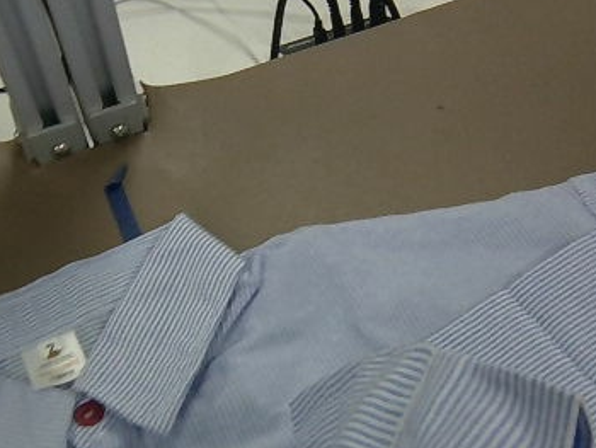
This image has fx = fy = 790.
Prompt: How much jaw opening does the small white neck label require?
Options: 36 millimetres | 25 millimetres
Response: 25 millimetres

